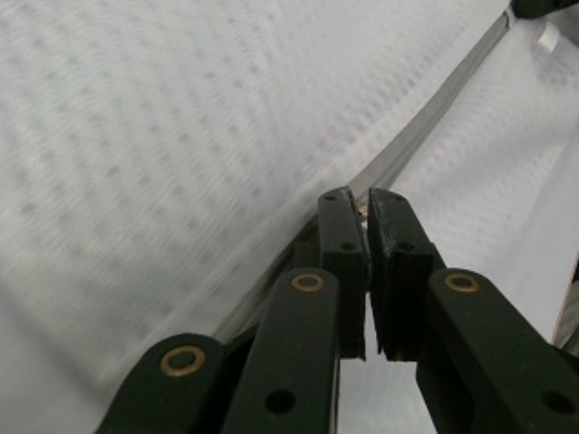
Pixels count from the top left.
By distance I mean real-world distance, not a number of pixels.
How far is point (x=397, y=131) to point (x=460, y=317)? Answer in a sentence. They're about 4.6 inches apart.
How far is point (x=268, y=358) to point (x=375, y=389)? Answer in a sentence. They're about 3.8 inches apart.
How far is point (x=11, y=400) to point (x=460, y=248)? Answer in a sentence. They're about 6.2 inches apart.
depth check: point (x=375, y=389) beyond point (x=460, y=248)? No
